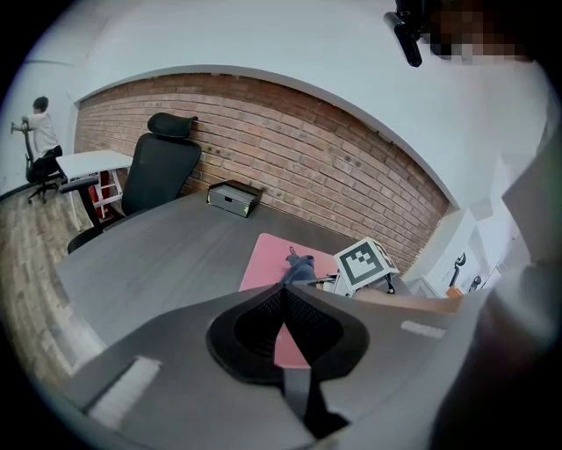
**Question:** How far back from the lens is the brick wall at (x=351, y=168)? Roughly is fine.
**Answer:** The camera is 28 in from the brick wall at (x=351, y=168).

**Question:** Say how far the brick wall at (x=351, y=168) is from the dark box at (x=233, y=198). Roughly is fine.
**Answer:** Just about 27 in.

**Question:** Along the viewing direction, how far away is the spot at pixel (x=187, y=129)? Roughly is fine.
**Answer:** Its depth is about 21 in.

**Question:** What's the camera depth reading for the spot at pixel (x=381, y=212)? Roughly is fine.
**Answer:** I'd estimate 31 in.

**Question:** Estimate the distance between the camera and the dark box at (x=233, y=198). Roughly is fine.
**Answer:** 21 in, roughly.

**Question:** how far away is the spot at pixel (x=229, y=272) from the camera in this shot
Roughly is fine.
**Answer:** Depth: 12 in.

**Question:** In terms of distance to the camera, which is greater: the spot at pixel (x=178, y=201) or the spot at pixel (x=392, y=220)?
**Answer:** It's the spot at pixel (x=392, y=220).

